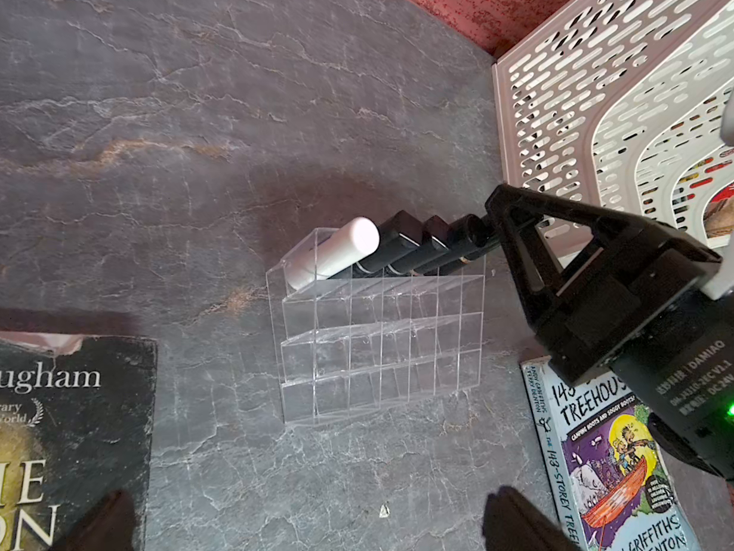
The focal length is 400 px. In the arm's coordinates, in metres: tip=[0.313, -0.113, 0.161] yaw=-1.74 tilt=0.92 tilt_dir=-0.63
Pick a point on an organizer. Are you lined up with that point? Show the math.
Organizer: at (381, 353)
Going straight down, the gripper lands at: (171, 461)
Error right in the picture ~ 0.148 m
Error up in the picture ~ 0.065 m
Picture right, in the arm's axes = (cos(yaw), sin(yaw)) = (cos(-1.74), sin(-1.74)) = (-0.168, -0.986)
Picture up, in the arm's axes = (-sin(yaw), cos(yaw)) = (0.986, -0.168)
Move = error right * picture right + error up * picture up = 0.148 * (-0.168, -0.986) + 0.065 * (0.986, -0.168) = (0.039, -0.157) m
Target = tip + move = (0.313, -0.113) + (0.039, -0.157) = (0.352, -0.270) m
Length of the move = sqrt(0.039**2 + (-0.157)**2) = 0.162 m
Lined up (within 0.02 m)? 0.162 >= 0.02, so no
